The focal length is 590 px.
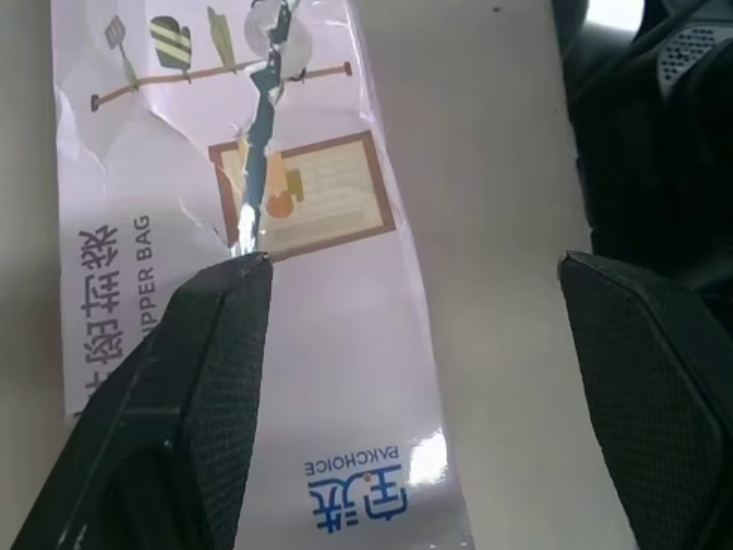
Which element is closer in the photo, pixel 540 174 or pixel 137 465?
pixel 137 465

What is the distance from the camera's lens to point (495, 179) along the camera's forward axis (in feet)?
0.48

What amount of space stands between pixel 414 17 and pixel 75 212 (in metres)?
0.10

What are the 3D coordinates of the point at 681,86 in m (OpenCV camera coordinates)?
(0.143, -0.086, 0.263)

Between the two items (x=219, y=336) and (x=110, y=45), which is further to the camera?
(x=110, y=45)

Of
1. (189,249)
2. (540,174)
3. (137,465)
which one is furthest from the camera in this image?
(540,174)

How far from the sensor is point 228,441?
0.243 ft

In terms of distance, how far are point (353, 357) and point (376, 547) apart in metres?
0.03

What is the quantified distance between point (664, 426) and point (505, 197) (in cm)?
8.6

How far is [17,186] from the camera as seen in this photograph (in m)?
0.13

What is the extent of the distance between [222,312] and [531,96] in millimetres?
116

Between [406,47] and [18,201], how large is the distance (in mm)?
101

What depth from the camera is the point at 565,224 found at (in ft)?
0.48

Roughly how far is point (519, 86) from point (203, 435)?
0.13 metres

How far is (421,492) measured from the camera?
10.5 cm

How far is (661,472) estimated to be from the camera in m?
0.07

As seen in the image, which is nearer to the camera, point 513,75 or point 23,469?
point 23,469

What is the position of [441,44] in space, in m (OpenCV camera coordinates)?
(0.020, -0.063, 0.157)

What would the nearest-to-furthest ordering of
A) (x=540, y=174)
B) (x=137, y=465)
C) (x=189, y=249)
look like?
(x=137, y=465)
(x=189, y=249)
(x=540, y=174)

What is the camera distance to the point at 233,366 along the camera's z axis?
0.08 m

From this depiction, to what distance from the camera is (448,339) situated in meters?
0.13

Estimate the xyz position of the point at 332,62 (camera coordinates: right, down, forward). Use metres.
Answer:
(-0.007, -0.046, 0.126)

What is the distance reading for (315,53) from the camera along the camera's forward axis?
0.12 m
